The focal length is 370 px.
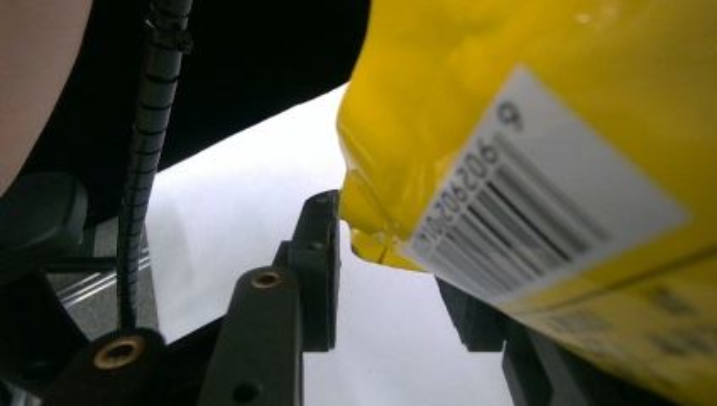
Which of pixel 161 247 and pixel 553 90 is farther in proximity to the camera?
pixel 161 247

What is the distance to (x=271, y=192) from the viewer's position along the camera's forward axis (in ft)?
1.06

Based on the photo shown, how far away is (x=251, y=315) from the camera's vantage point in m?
0.06

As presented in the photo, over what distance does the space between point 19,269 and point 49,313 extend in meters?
0.09

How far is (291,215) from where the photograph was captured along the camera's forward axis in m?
0.30

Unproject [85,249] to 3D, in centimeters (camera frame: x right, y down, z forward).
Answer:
(-92.5, 15.9, 123.8)

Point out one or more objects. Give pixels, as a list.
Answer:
- barcode label [543, 203]

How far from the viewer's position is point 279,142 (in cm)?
36.3

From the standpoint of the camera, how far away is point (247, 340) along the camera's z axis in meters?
0.06

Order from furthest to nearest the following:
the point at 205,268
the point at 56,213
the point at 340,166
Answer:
the point at 340,166, the point at 205,268, the point at 56,213

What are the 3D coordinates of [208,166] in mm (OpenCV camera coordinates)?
(-148, -36, 364)

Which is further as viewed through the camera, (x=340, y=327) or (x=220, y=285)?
(x=220, y=285)

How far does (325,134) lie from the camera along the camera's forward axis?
14.02 inches

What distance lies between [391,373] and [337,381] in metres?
0.03

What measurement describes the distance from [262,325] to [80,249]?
151.0 cm

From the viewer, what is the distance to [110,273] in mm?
1176

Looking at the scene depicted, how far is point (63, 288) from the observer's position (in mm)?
1175

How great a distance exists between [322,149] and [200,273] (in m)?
0.15
